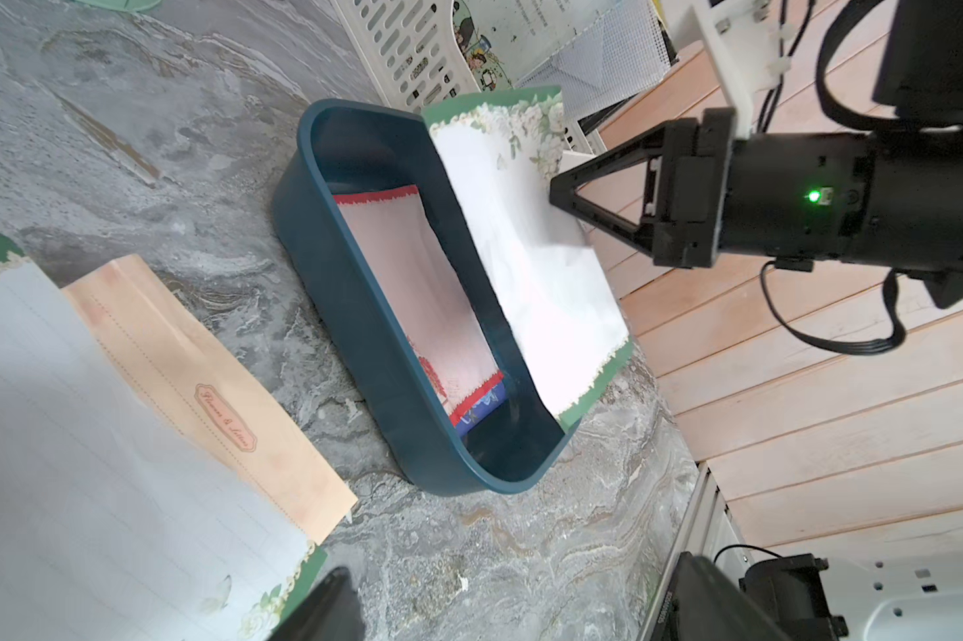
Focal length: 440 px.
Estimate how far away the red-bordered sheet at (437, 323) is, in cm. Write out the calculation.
Actual size ≈ 17.4 cm
Edges: (375, 192), (481, 414)
Size in the image = sqrt((481 - 375)^2 + (414 - 192)^2) = 246 px
Distance from the camera = focal length * actual size / size in the image = 440 * 17.4 / 246 = 31.1 cm
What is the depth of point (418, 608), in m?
0.245
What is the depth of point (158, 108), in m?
0.242
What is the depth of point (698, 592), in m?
0.087
